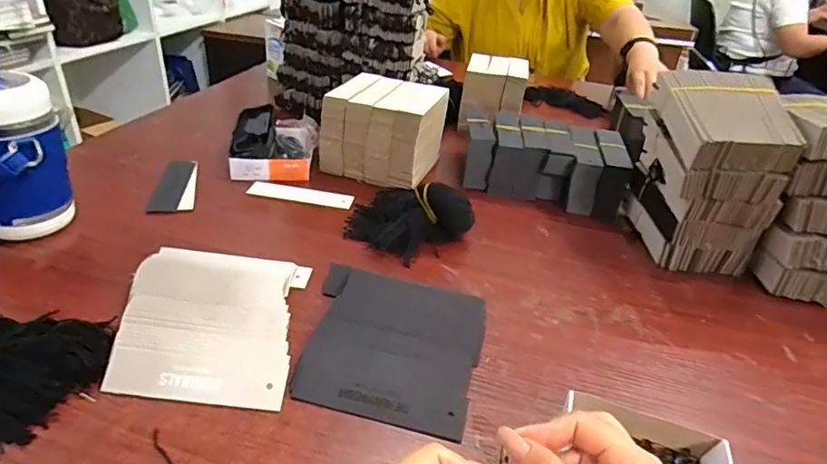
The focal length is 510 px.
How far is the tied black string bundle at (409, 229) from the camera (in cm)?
54.8
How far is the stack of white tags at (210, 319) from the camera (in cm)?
40.7
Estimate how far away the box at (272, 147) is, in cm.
67.9
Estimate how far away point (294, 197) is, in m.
0.61
